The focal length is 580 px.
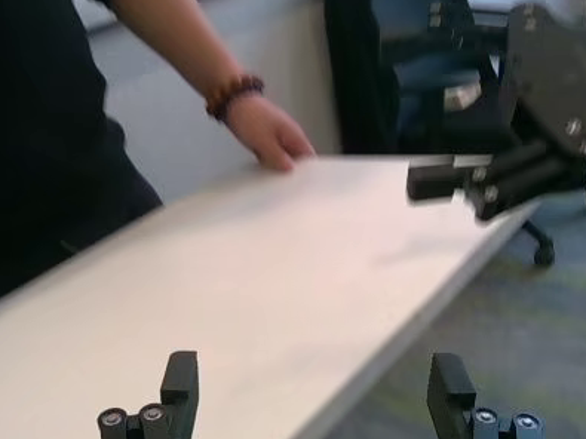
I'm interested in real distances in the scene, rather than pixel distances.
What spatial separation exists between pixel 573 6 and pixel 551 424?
273.0 cm

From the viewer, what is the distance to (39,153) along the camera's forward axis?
0.608m

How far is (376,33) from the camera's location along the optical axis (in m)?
1.715

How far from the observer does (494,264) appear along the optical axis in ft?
5.899

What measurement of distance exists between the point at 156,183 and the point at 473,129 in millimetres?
882

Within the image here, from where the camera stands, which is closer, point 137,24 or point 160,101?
point 137,24

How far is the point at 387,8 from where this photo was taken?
5.775 feet

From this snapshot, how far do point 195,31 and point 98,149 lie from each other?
0.592 ft

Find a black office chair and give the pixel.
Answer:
[405,24]

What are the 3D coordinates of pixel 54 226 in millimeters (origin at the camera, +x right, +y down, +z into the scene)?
(-271, 8, 652)

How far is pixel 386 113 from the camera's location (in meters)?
1.773

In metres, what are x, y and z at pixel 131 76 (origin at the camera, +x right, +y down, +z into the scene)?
(-0.386, -0.341, 1.379)

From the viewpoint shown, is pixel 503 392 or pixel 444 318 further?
pixel 444 318

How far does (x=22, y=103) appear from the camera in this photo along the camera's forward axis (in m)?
0.584

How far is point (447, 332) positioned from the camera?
1.579 m

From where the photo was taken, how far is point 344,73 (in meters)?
1.778

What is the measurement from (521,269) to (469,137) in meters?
0.429

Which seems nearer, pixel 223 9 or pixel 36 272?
pixel 36 272
